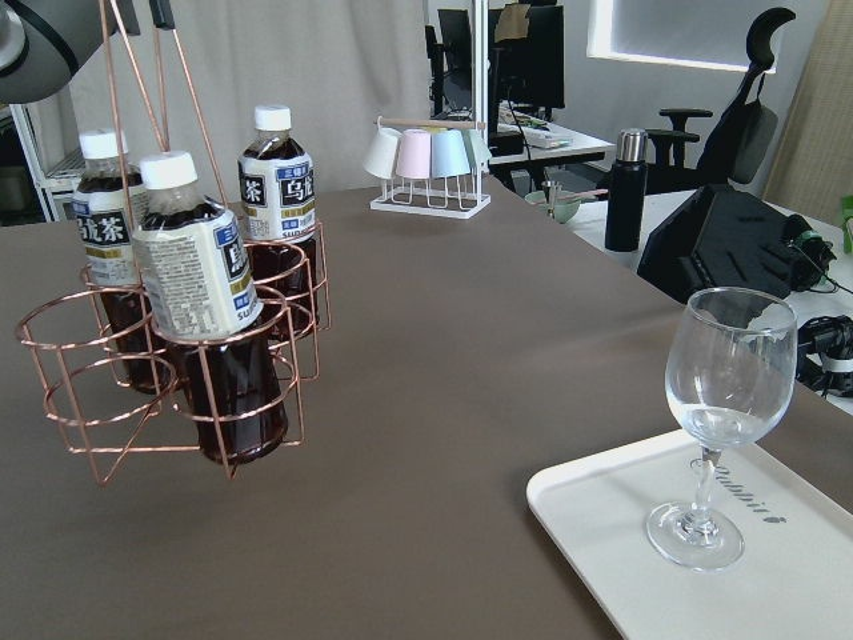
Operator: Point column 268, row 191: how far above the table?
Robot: 25.7 cm.
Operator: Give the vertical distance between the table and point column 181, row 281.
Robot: 24.7 cm.
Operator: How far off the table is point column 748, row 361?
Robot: 17.8 cm.
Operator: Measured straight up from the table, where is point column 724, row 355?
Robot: 18.0 cm.
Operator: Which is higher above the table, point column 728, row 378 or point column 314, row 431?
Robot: Point column 728, row 378.
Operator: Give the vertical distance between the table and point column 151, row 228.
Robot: 27.6 cm.
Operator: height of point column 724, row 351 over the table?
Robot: 18.3 cm.
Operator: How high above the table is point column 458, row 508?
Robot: 0.0 cm.
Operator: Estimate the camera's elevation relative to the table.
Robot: 37.6 cm.
